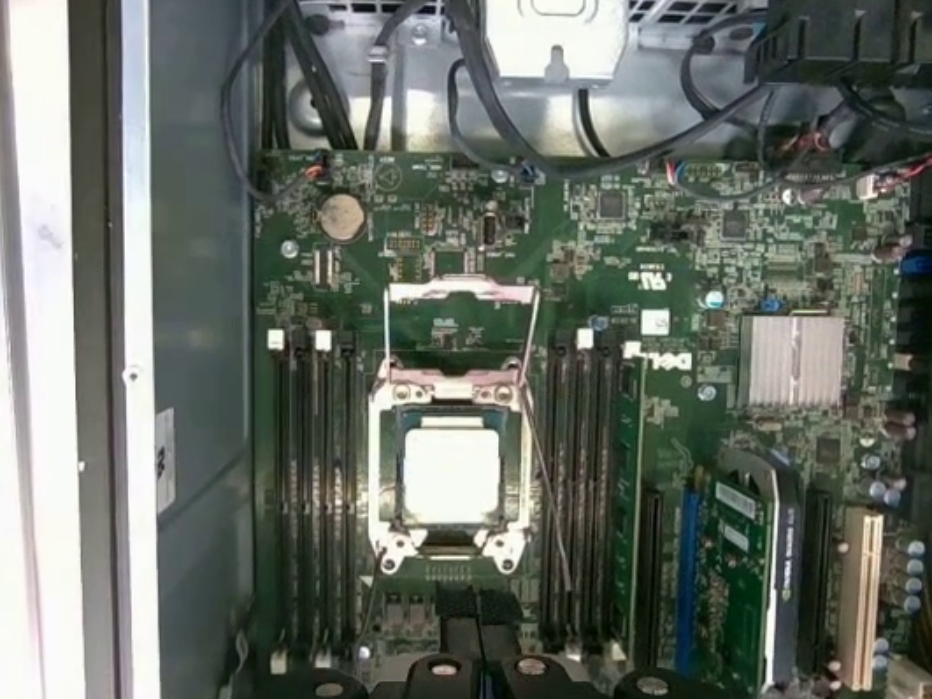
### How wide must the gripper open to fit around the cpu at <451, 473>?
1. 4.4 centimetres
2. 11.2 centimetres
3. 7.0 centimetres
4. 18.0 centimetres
1

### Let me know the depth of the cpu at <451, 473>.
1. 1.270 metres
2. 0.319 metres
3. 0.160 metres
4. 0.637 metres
2

